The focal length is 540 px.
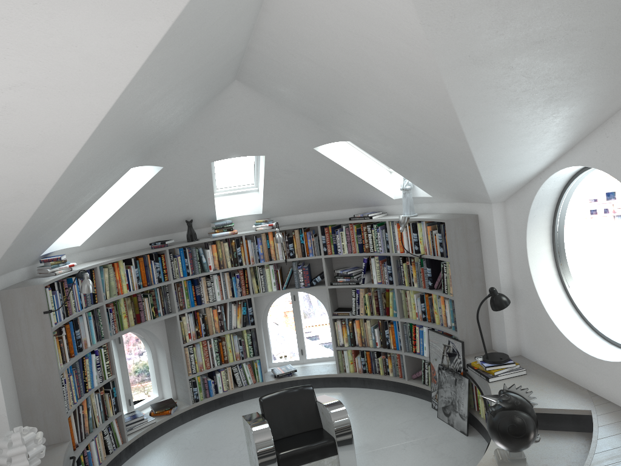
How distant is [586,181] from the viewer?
96.4 ft

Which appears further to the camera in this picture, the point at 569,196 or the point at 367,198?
the point at 569,196

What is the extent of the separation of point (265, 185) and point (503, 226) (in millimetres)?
2643

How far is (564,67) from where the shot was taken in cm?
282

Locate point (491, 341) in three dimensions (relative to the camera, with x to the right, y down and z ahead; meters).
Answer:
(1.81, 1.24, 5.36)

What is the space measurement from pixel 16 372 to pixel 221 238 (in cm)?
264

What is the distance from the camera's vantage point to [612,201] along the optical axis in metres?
28.9

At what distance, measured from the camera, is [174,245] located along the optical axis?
622cm

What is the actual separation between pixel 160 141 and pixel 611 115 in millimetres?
3426

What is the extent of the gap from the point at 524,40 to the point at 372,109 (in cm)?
135

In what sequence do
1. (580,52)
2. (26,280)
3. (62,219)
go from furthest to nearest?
(26,280) → (62,219) → (580,52)

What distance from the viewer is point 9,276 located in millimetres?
4640

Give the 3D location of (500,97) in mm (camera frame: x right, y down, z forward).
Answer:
(1057, -662, 2997)

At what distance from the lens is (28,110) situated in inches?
87.6

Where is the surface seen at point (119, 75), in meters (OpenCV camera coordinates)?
(-0.76, -0.56, 2.13)

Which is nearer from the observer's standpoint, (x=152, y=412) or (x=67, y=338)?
(x=67, y=338)

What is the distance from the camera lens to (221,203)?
6676mm

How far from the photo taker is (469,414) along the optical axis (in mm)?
5307

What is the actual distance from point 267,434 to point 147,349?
1234cm

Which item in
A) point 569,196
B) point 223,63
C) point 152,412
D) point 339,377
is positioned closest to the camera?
point 223,63

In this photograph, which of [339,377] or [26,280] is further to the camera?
[339,377]

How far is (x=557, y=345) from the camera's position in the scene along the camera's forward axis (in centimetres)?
455

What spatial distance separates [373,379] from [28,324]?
151 inches
